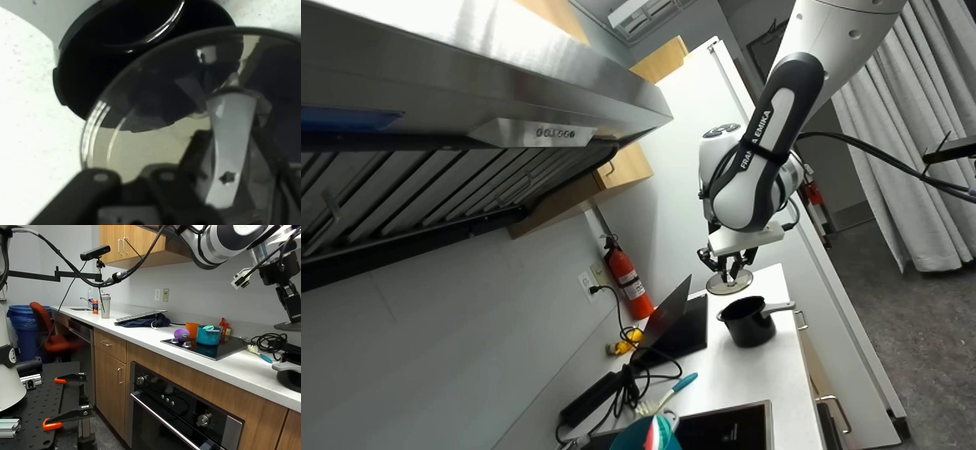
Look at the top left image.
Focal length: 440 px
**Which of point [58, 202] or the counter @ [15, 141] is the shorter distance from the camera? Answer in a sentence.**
Of point [58, 202] and the counter @ [15, 141], the shallower in depth is point [58, 202].

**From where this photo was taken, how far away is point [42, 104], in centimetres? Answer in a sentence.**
Point [42, 104] lies at roughly 37 cm from the camera.

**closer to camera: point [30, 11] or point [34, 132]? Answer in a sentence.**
Checking point [30, 11] against point [34, 132], the one with less depth is point [30, 11].

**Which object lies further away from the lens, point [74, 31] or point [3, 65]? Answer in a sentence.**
Between point [3, 65] and point [74, 31], the one that lies farther from the camera is point [3, 65].

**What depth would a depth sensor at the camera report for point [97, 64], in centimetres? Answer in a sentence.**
Point [97, 64] appears at a camera distance of 33 cm.

